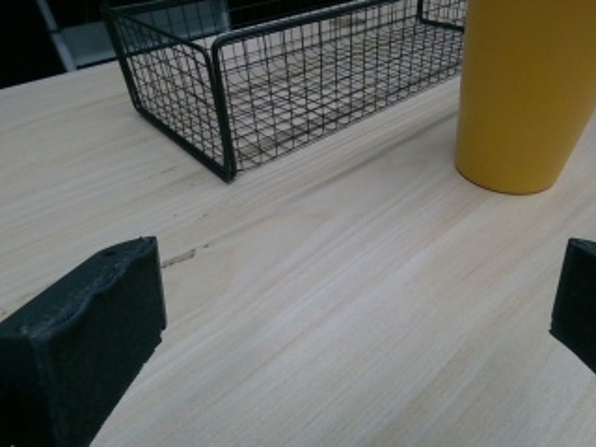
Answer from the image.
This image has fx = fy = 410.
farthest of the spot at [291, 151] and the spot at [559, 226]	the spot at [291, 151]
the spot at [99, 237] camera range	0.218 m
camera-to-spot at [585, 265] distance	0.072 m
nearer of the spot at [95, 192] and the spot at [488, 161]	the spot at [488, 161]
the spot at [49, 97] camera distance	0.375 m
